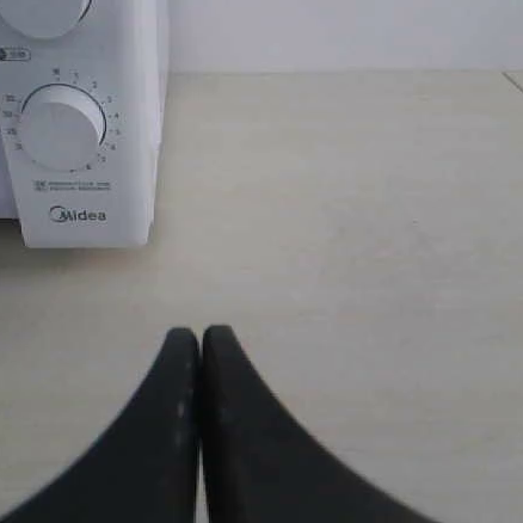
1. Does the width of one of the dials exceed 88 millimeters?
No
